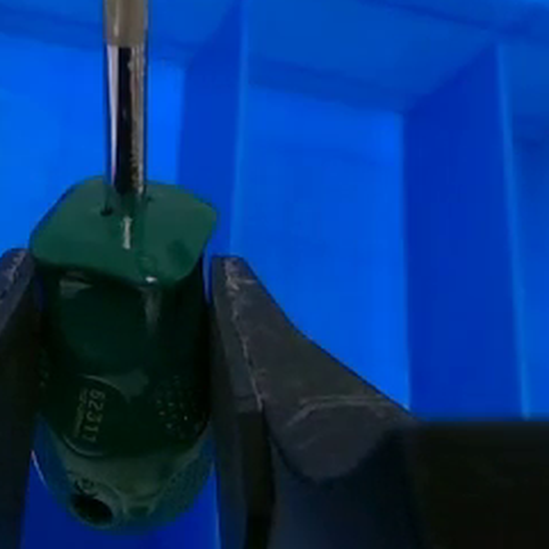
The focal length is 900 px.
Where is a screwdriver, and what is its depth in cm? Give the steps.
Position in the image: (121, 452)
Endpoints: (33, 237), (208, 240)
Apparent size = √((208 - 33)² + (240 - 237)²) = 175 px
Real size ≈ 2.6 cm
Distance = focal length × real size / apparent size = 900 × 2.6 / 175 = 13.4 cm
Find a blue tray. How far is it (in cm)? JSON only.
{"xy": [536, 194], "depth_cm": 32.5}
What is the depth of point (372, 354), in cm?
28.7
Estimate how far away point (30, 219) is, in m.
0.27
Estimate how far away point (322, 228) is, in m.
0.30
